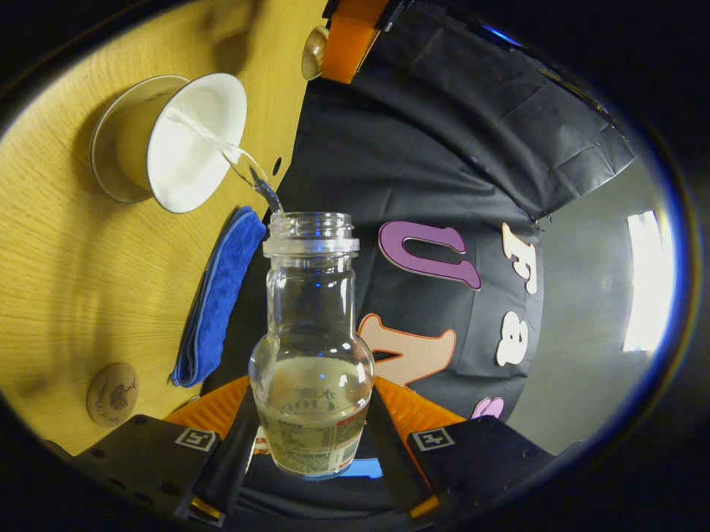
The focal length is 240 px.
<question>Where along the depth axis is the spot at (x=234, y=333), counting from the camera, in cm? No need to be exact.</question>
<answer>43 centimetres.</answer>
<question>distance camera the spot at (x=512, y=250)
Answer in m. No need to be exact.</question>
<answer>0.79 metres.</answer>
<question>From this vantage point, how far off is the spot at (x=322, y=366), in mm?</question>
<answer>87 millimetres.</answer>
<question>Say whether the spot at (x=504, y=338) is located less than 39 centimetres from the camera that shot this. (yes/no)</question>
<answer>No.</answer>
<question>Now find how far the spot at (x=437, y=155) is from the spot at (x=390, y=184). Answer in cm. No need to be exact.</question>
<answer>17 centimetres.</answer>
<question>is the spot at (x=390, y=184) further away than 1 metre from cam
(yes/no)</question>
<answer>No.</answer>
